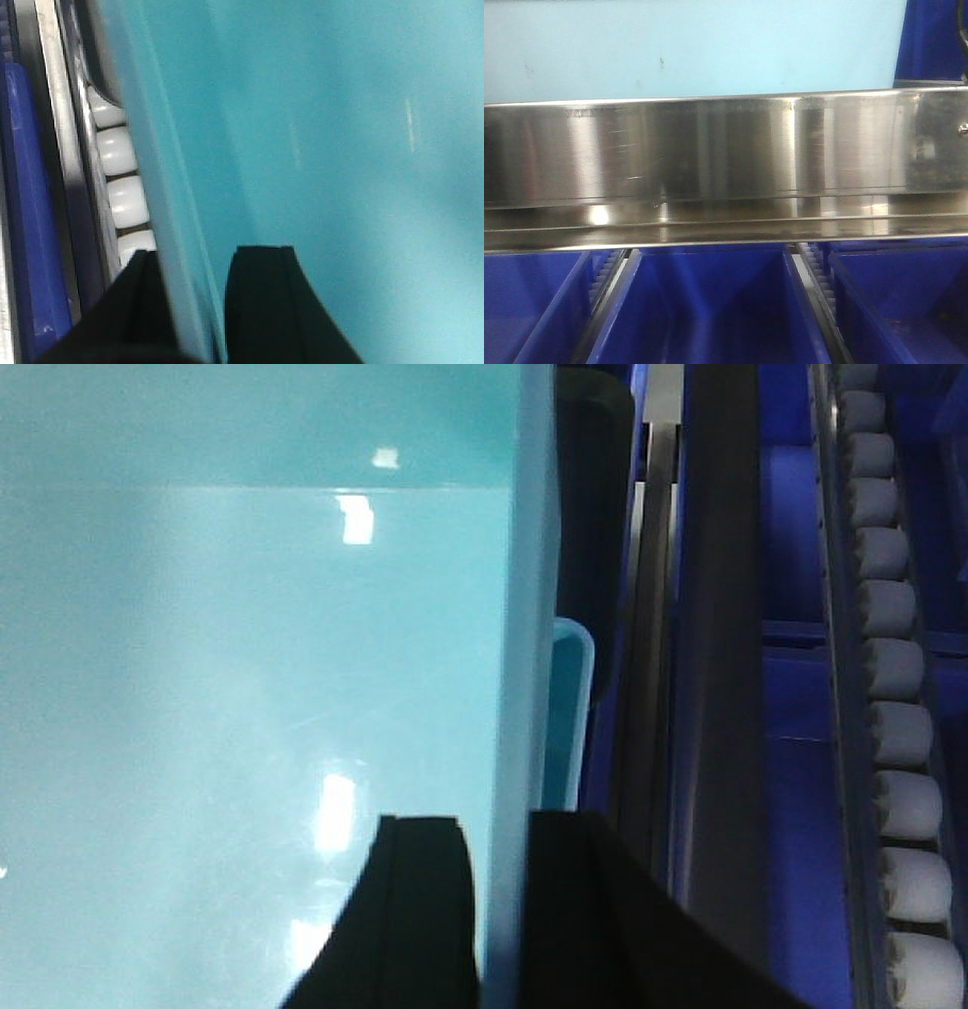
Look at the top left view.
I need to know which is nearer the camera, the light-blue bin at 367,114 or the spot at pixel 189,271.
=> spot at pixel 189,271
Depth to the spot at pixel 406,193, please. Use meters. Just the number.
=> 0.20
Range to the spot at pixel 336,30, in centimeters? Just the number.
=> 20
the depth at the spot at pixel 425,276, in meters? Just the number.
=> 0.20
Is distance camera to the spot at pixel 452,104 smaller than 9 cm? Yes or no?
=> no
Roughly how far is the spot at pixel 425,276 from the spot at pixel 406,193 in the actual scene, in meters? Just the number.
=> 0.03
